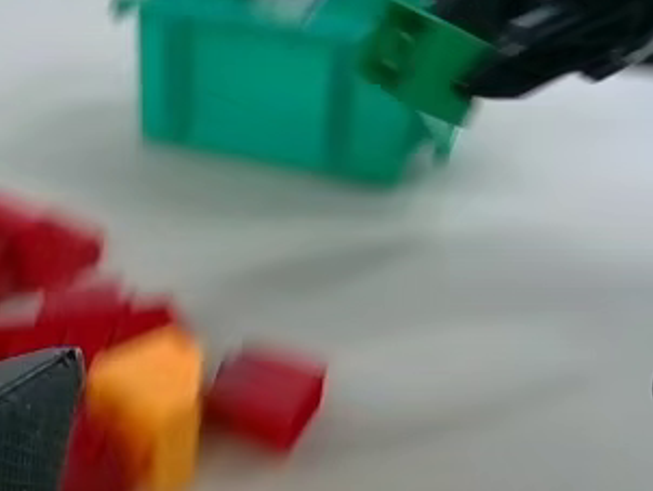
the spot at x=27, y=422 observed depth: 82mm
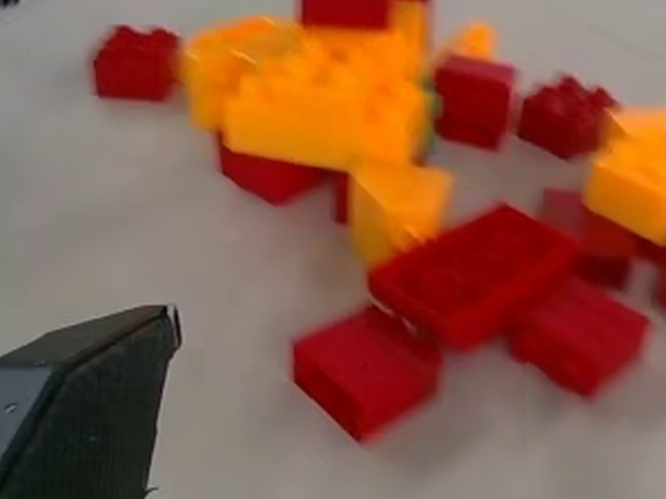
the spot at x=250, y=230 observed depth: 303mm
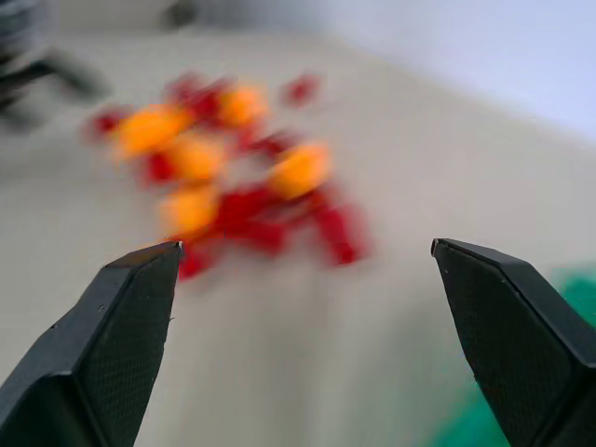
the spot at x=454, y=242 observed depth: 95mm
